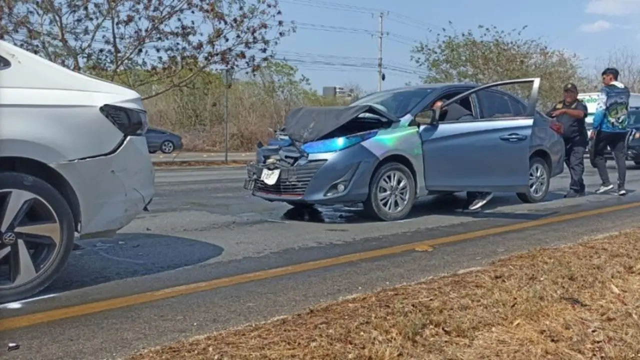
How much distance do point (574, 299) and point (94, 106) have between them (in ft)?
10.3

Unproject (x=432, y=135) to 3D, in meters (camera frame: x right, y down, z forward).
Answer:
(1.25, -0.49, 7.79)

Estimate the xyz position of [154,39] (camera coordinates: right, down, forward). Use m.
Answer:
(-4.79, -4.07, 20.36)

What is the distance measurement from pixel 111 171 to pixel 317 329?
1.89 metres

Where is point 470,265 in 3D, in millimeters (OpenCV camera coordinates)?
(1147, 651, 5379)

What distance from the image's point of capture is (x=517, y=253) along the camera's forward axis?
5734 millimetres

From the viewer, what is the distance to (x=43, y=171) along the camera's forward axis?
4355 mm

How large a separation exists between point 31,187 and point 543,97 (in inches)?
1355

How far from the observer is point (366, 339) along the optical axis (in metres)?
3.29

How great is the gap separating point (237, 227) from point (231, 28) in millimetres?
14943

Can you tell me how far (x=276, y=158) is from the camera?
7.60 meters

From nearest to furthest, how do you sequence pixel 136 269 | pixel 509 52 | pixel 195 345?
pixel 195 345
pixel 136 269
pixel 509 52

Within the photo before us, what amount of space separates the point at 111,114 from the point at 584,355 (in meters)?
3.13

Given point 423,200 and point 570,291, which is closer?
point 570,291

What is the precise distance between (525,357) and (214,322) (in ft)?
5.42

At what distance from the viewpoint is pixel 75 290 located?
178 inches

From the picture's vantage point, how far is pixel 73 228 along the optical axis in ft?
14.5

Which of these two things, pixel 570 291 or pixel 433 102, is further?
pixel 433 102

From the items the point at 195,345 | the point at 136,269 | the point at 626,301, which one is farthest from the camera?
the point at 136,269

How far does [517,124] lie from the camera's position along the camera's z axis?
833 cm

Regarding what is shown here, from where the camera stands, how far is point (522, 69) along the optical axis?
34.9 m

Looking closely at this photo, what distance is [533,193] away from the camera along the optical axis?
940cm

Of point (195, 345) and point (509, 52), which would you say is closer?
point (195, 345)
